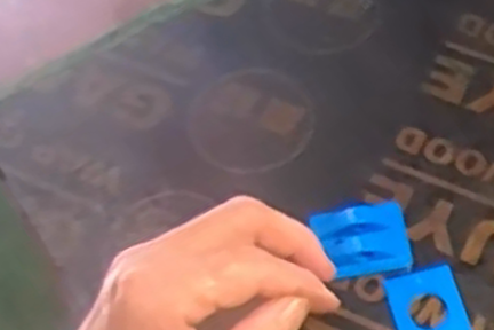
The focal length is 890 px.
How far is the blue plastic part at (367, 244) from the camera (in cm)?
41.7
